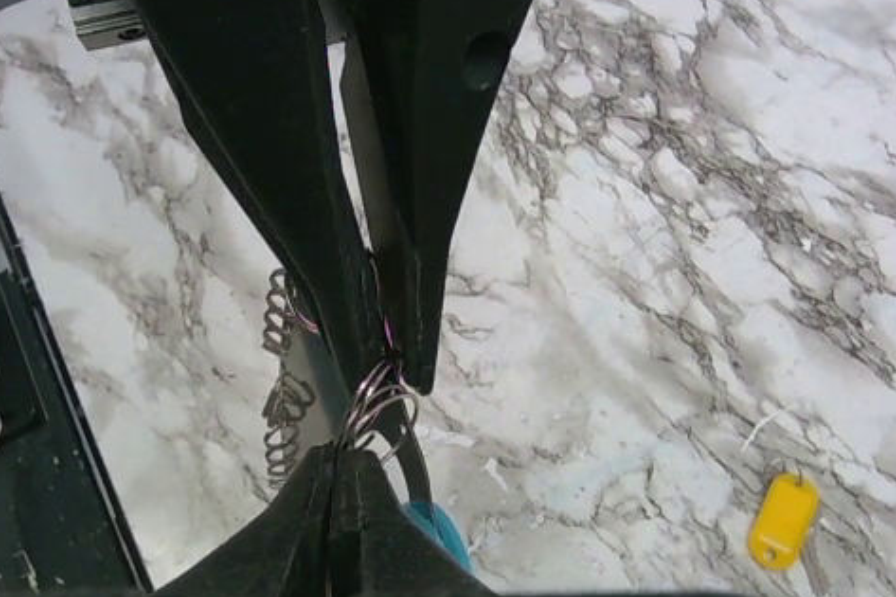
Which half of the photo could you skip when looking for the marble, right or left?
Left
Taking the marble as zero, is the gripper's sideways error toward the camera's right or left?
Left
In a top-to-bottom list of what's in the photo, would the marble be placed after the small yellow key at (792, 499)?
No
